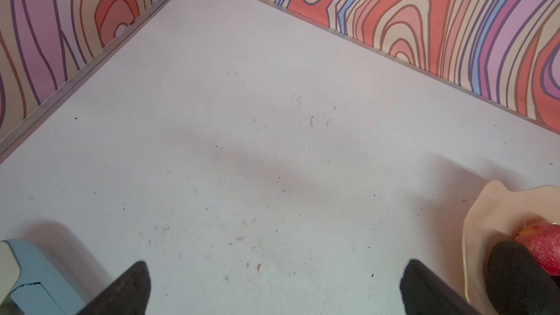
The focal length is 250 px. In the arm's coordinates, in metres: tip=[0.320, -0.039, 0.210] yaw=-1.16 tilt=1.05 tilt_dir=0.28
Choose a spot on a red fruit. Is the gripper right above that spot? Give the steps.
Red fruit: at (556, 251)
Going straight down, the gripper lands at: (229, 298)
Error right in the picture ≈ 0.353 m
Error up in the picture ≈ 0.036 m
Picture right, in the arm's axes = (cos(yaw), sin(yaw)) = (cos(-1.16), sin(-1.16)) = (0.399, -0.917)
Picture up, in the arm's axes = (-sin(yaw), cos(yaw)) = (0.917, 0.399)
Move = error right × picture right + error up × picture up = 0.353 × (0.399, -0.917) + 0.036 × (0.917, 0.399) = (0.174, -0.309) m
Target = tip + move = (0.320, -0.039) + (0.174, -0.309) = (0.494, -0.348) m
Distance to move = √(0.174² + (-0.309)²) = 0.355 m
Lined up (within 0.02 m)? 0.355 ≥ 0.02, so no
